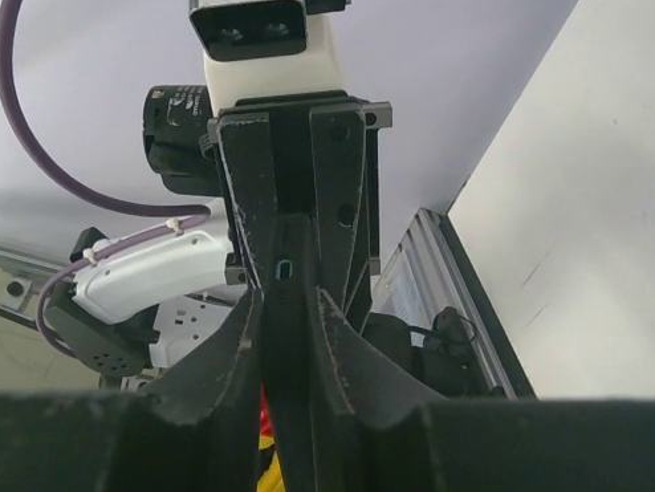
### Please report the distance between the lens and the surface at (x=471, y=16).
65.2 cm

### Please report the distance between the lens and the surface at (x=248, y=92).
21.7 cm

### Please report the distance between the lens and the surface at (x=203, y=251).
37.3 cm

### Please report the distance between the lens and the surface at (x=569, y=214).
50.0 cm

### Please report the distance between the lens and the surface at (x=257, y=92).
21.8 cm

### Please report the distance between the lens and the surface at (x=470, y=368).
56.3 cm

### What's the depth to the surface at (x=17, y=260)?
78.6 cm

